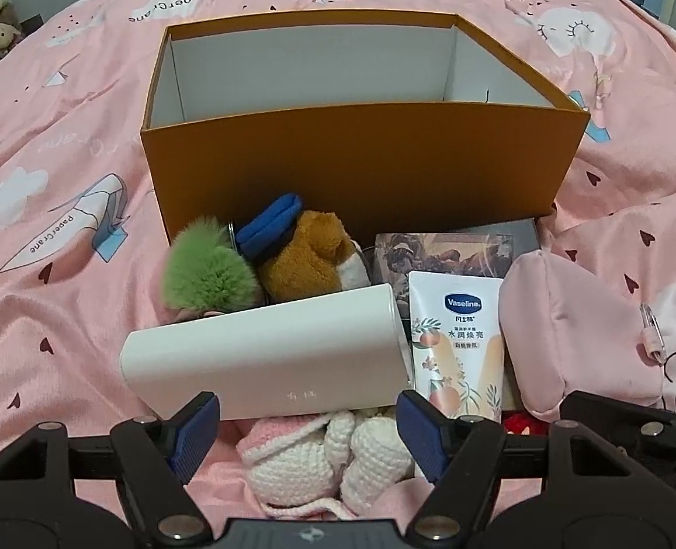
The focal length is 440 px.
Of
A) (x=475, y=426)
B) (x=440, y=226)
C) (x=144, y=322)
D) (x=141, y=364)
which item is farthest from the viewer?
(x=440, y=226)

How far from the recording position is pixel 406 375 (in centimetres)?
20.1

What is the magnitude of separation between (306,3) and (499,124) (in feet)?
1.843

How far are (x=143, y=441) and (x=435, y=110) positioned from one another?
9.03 inches

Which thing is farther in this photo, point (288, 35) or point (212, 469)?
point (288, 35)

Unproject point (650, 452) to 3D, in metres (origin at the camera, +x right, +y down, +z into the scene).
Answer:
(0.086, 0.046, 0.088)

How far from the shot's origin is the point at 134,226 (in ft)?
1.098

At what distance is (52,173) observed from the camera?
1.113 feet

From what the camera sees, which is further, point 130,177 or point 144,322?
point 130,177

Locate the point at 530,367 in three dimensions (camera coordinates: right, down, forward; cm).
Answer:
(9.3, 4.3, 19.3)

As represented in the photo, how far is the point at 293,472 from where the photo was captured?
0.712ft

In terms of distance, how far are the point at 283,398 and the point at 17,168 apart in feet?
1.198

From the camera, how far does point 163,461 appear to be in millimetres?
77

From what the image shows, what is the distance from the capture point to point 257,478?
22.1 centimetres

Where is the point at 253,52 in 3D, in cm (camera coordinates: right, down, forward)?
(-7.8, -21.7, 38.0)

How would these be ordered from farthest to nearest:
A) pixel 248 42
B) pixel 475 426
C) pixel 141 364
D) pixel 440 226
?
1. pixel 248 42
2. pixel 440 226
3. pixel 141 364
4. pixel 475 426

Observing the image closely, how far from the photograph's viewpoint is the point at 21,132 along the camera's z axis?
1.391 feet

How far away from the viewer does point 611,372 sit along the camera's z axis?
0.183m

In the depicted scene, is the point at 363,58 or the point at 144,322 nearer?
the point at 144,322

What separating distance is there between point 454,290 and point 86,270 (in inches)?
10.34

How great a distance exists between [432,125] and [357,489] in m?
0.209

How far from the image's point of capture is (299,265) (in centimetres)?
22.5

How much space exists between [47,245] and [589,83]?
1.827 feet
